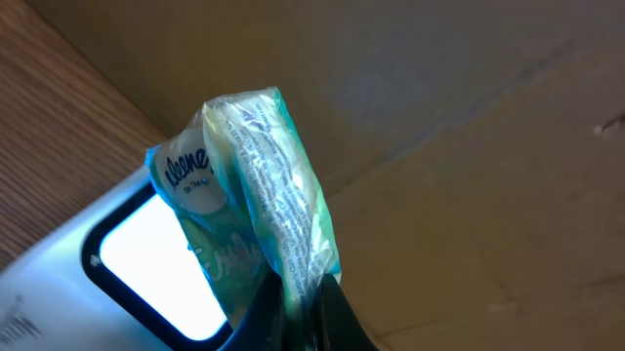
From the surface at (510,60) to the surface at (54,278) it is 21.8 cm.
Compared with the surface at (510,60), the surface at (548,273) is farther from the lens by 5.3 cm.
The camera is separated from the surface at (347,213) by 24.4 cm.
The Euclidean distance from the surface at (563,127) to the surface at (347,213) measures 14.2 cm.
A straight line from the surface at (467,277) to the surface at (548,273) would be 5.0 cm long.
